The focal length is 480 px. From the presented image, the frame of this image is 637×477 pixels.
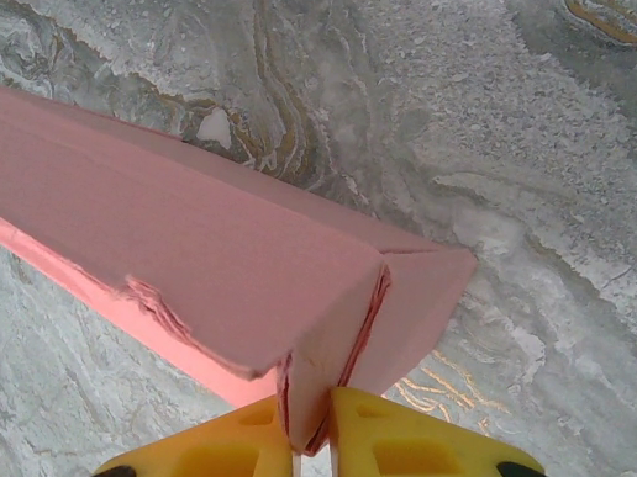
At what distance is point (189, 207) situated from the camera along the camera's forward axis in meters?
0.10

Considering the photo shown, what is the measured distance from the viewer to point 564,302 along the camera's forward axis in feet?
0.55

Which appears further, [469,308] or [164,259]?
[469,308]

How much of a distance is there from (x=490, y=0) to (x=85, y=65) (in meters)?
0.22

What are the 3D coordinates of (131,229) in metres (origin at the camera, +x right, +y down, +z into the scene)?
(-0.036, -0.002, 0.093)

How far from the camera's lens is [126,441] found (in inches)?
10.12

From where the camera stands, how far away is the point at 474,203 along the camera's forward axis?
18.0cm

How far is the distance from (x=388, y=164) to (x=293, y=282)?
0.12 m

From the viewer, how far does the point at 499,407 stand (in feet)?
0.58

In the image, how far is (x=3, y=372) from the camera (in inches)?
12.00

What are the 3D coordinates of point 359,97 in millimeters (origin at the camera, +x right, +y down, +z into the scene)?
(17, -59, 201)

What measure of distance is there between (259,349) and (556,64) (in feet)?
0.51

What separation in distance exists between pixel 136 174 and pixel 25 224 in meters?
0.03

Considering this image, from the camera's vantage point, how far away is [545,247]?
170 millimetres

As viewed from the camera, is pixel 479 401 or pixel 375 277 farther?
pixel 479 401

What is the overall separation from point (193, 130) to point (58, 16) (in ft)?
0.44

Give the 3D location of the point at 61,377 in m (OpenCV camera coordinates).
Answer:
(-0.152, 0.082, 0.281)

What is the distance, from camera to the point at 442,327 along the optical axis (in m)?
0.17

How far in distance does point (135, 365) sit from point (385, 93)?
18.7cm

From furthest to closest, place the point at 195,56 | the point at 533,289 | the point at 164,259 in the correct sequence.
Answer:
1. the point at 195,56
2. the point at 533,289
3. the point at 164,259

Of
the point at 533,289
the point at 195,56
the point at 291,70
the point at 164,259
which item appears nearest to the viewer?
the point at 164,259

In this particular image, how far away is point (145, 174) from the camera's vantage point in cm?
11.1
